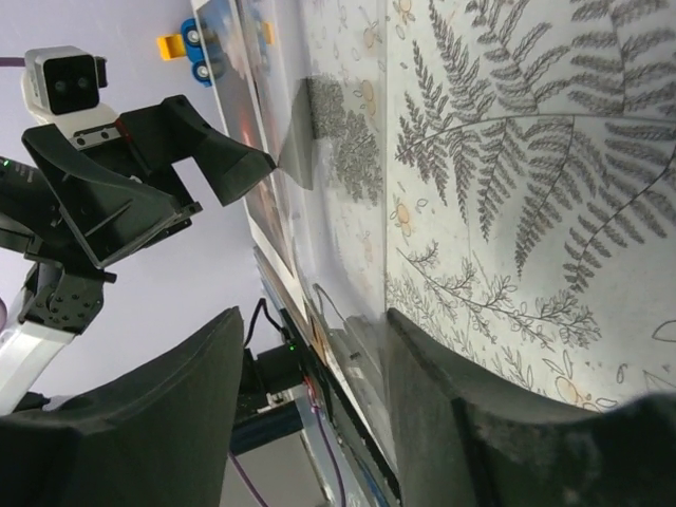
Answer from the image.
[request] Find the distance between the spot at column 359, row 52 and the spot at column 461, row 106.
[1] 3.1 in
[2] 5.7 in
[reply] 1
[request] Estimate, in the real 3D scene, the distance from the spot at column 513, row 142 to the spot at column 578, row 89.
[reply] 1.1 in.
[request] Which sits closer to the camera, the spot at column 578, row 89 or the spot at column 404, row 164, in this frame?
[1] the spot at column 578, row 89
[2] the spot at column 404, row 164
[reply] 1
